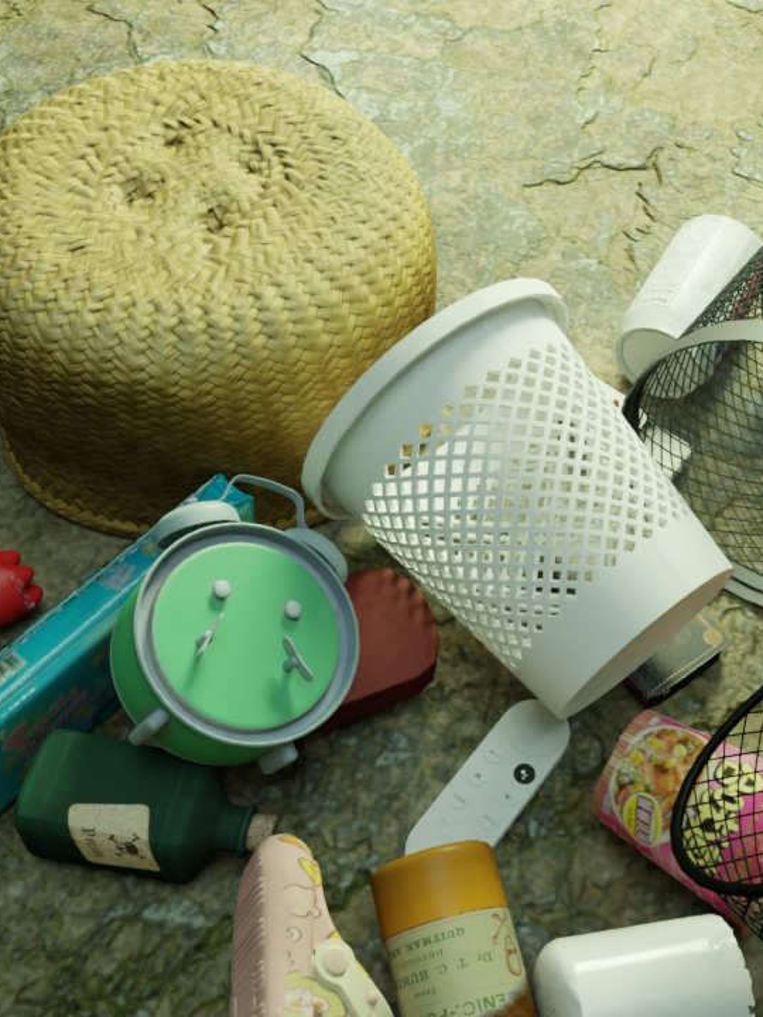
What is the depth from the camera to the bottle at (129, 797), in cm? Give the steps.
Edges: (22, 784), (271, 834)
Physical size across the line of sight ~ 13.9 cm
Apparent size = sqrt((271 - 22)**2 + (834 - 784)**2) = 254 px
Focal length ~ 1300 px
Distance = focal length * physical size / apparent size = 1300 * 13.9 / 254 = 71.1 cm
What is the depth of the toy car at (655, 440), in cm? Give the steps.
Edges: (597, 377), (674, 477)
Physical size across the line of sight ~ 9.0 cm
Apparent size = sqrt((674 - 597)**2 + (477 - 377)**2) = 126 px
Distance = focal length * physical size / apparent size = 1300 * 9.0 / 126 = 92.9 cm
